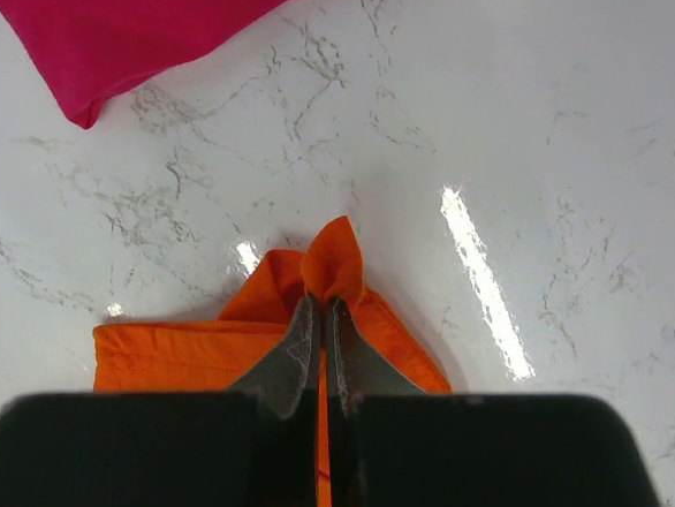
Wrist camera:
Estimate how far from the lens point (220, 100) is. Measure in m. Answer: About 0.166 meters.
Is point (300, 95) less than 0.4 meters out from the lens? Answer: Yes.
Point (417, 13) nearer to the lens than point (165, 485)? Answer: No.
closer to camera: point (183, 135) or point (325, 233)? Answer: Point (325, 233).
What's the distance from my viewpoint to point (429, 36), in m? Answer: About 0.152 meters.
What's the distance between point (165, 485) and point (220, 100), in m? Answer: About 0.158 meters.
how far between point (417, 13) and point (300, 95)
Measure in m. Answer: About 0.048 meters.
